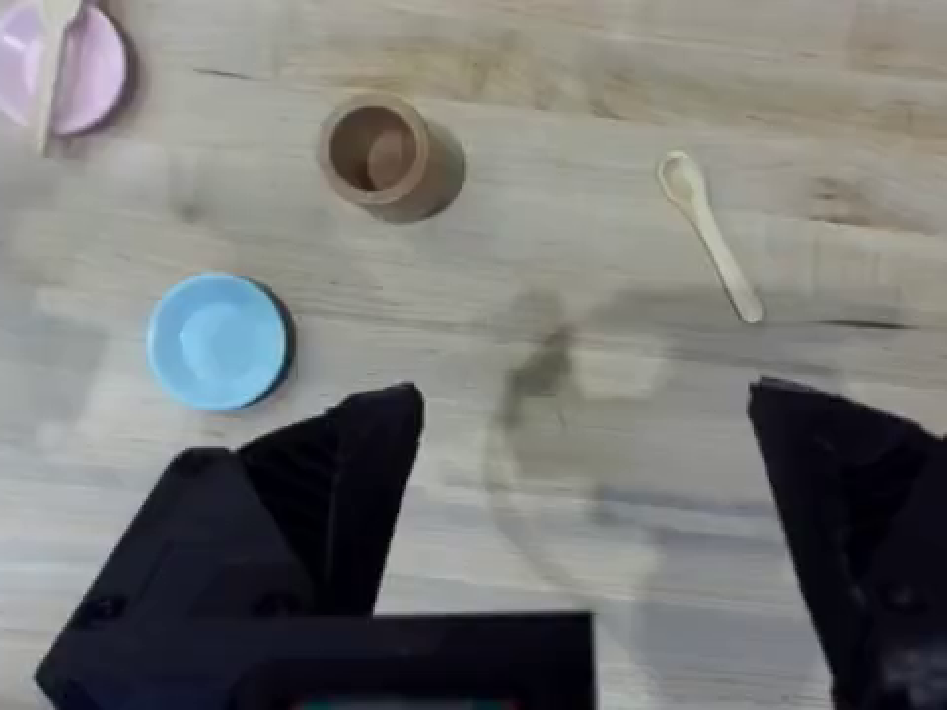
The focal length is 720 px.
Input: Any idea how wide the blue plate is?
Output: 8.3 cm
Input: What is the distance between the camera and the blue plate?
Output: 41.8 cm
